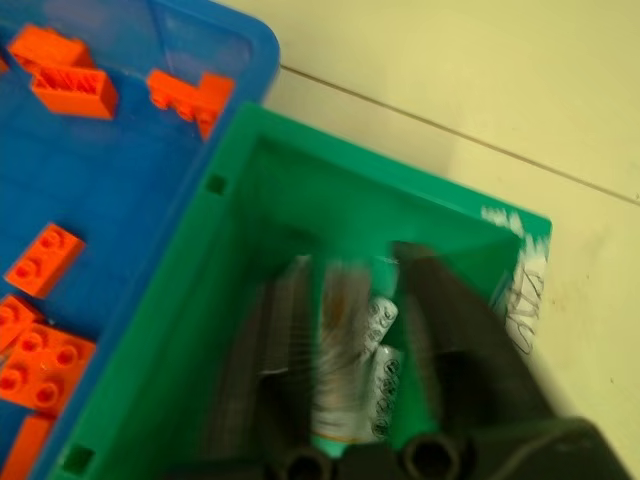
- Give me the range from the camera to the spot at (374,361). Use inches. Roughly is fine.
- About 7 inches from the camera.
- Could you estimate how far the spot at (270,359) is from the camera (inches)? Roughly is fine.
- 3 inches, roughly.
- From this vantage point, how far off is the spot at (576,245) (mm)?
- 249 millimeters.
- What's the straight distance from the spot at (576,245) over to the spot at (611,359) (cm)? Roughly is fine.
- 7 centimeters or so.
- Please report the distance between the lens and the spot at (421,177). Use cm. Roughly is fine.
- It's 14 centimeters away.
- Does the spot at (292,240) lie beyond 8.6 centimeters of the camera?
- yes
